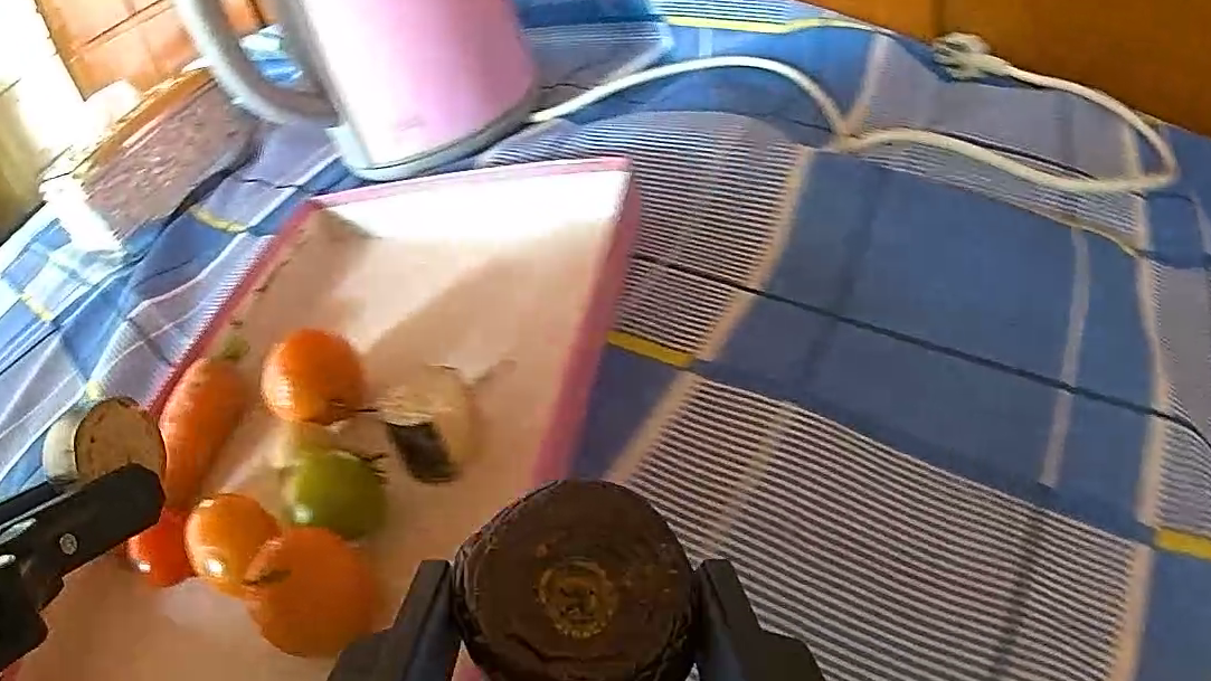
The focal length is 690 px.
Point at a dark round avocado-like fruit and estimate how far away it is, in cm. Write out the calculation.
Position in the image: (573, 593)
Endpoints: (483, 671), (681, 546)
Apparent size = sqrt((681 - 483)^2 + (671 - 546)^2) = 234 px
True size ≈ 3.7 cm
Depth = focal length * true size / apparent size = 690 * 3.7 / 234 = 10.9 cm
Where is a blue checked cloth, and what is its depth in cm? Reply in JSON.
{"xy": [1132, 478], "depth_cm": 17.2}
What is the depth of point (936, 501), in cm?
18.8
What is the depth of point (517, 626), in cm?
9.9
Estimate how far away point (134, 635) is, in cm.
20.9
